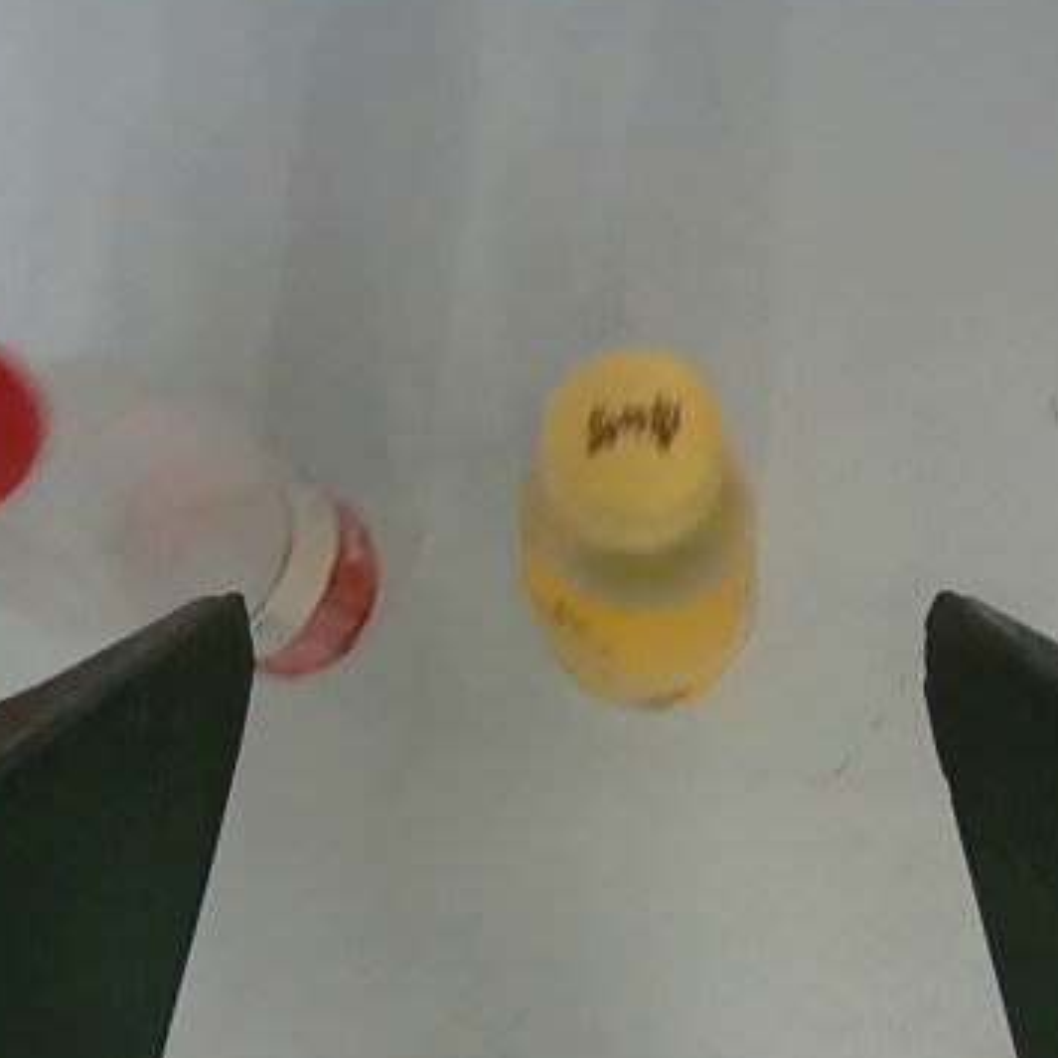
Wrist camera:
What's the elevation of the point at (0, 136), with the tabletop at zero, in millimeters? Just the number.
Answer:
0
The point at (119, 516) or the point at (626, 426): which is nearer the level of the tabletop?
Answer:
point at (119, 516)
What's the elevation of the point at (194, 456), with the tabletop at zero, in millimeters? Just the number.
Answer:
169
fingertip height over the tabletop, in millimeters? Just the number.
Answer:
251
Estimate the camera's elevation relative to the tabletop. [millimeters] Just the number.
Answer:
400
